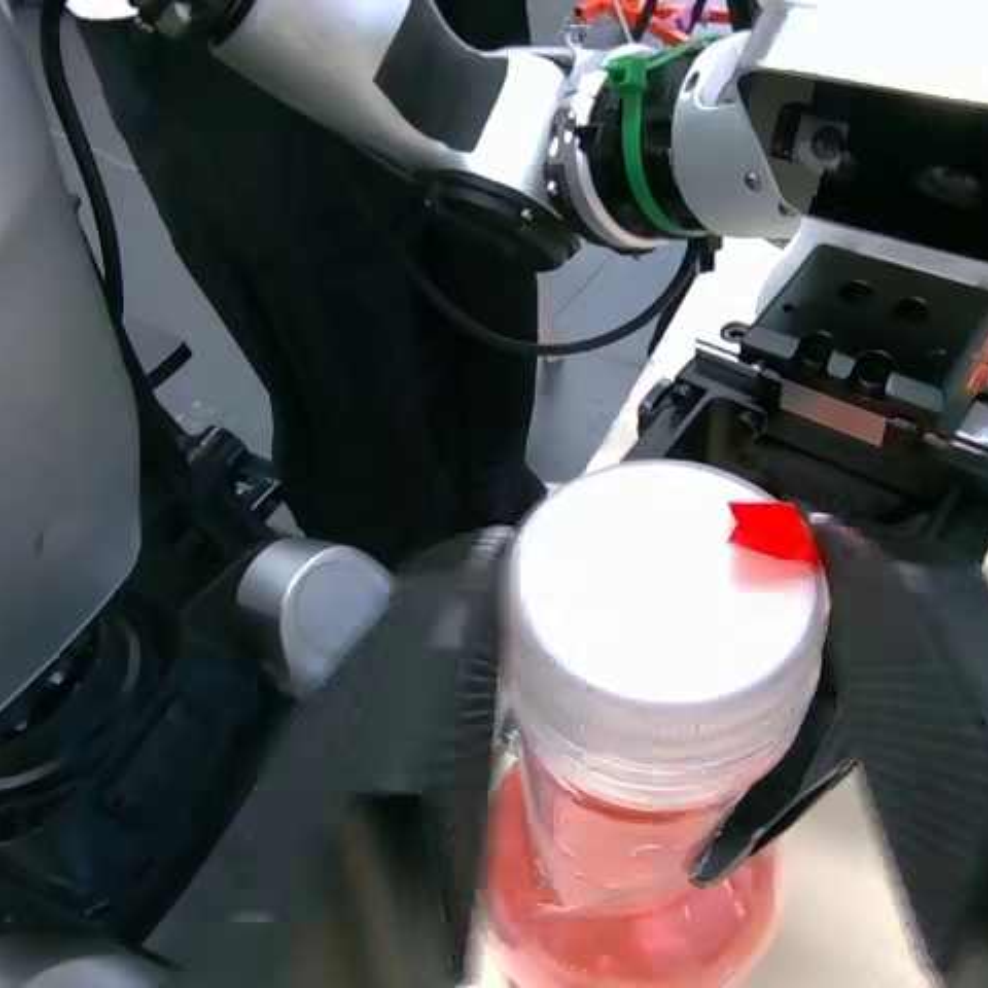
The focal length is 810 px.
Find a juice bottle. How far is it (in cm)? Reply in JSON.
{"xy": [661, 647], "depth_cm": 8.4}
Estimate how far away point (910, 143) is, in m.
0.112
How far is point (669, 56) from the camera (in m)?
0.246
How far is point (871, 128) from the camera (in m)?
0.113
